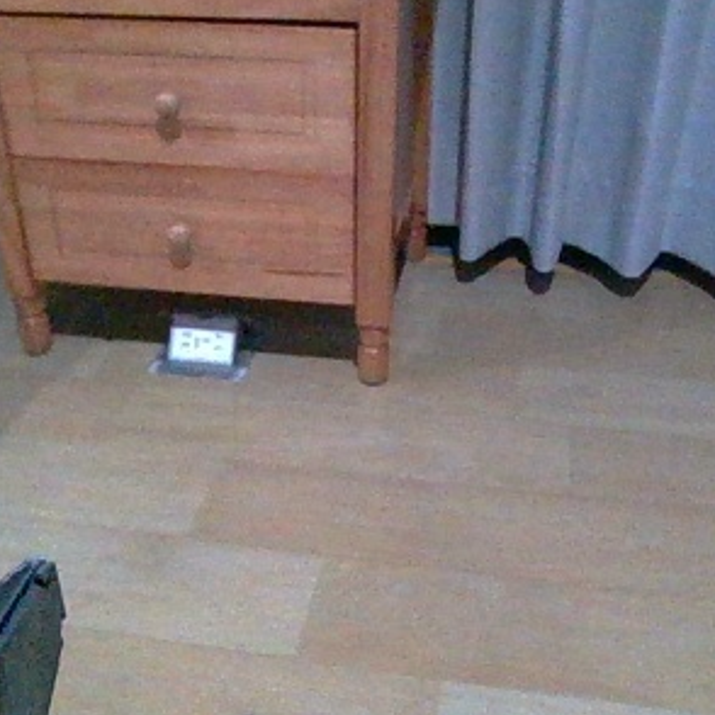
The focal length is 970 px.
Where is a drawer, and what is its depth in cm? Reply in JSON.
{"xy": [96, 88], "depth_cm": 94.5}
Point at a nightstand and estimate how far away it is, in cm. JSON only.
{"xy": [200, 69], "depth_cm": 92.0}
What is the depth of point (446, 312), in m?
1.280
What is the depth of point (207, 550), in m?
0.899
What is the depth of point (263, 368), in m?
1.165
